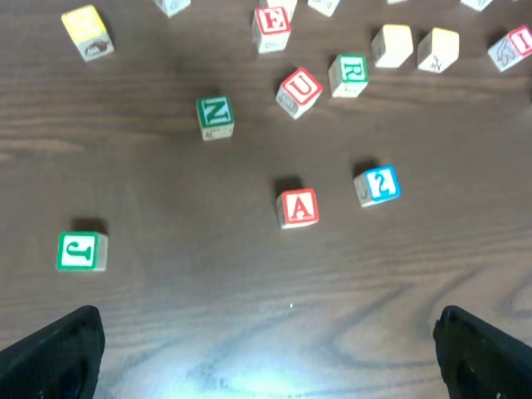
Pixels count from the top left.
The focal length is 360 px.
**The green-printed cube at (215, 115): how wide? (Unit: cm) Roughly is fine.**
It's about 3 centimeters across.

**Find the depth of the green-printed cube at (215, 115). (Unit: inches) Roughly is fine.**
Depth: 13 inches.

